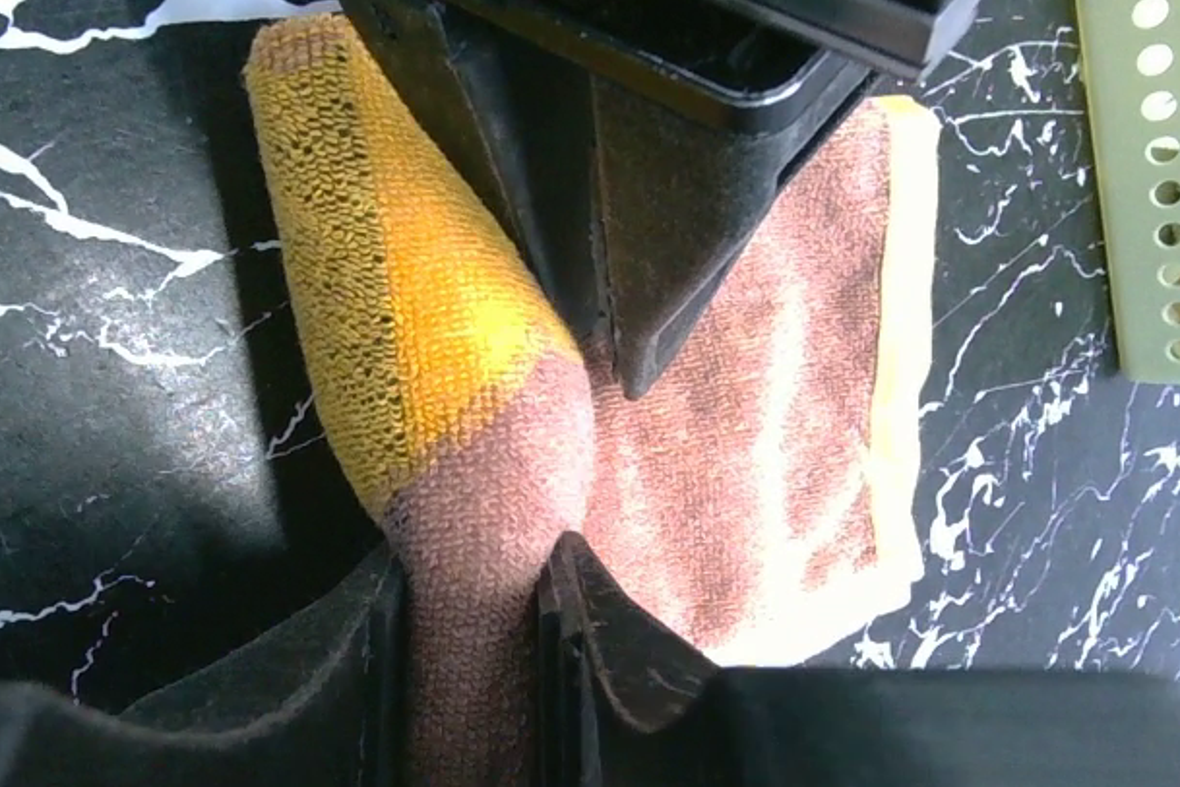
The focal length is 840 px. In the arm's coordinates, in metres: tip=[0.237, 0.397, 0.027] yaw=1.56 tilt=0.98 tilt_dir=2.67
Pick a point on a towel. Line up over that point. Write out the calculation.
Towel: at (731, 481)
Where the gripper would land: (446, 539)
Offset right in the picture ≈ 0.058 m
Offset up in the picture ≈ 0.009 m
Picture right, in the arm's axes = (cos(yaw), sin(yaw)) = (cos(1.56), sin(1.56)) = (0.011, 1.000)
Picture up, in the arm's axes = (-sin(yaw), cos(yaw)) = (-1.000, 0.011)
Move = offset right · picture right + offset up · picture up = 0.058 · (0.011, 1.000) + 0.009 · (-1.000, 0.011) = (-0.008, 0.058) m
Target = tip + move = (0.237, 0.397) + (-0.008, 0.058) = (0.229, 0.455) m
Length of the move = √((-0.008)² + 0.058²) = 0.059 m
Lined up to begin with (within 0.02 m)? 0.059 ≥ 0.02, so no
